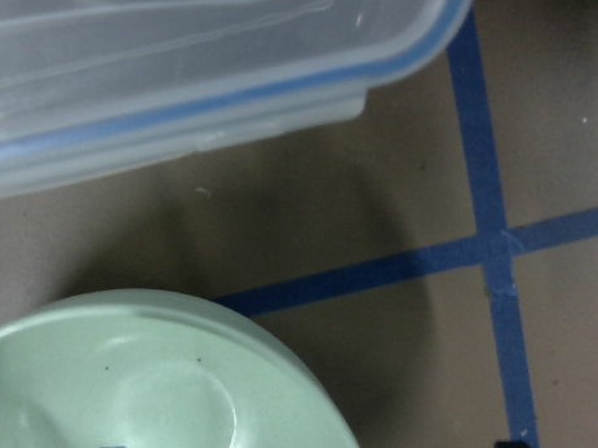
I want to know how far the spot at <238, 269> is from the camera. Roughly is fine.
8 in

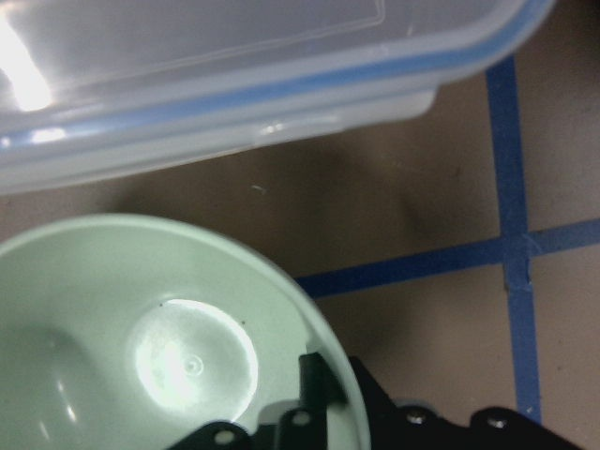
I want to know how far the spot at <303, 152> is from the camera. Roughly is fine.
6 in

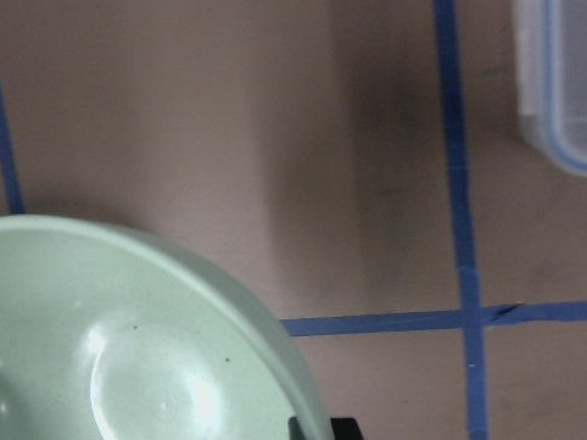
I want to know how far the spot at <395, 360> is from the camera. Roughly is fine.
12 in

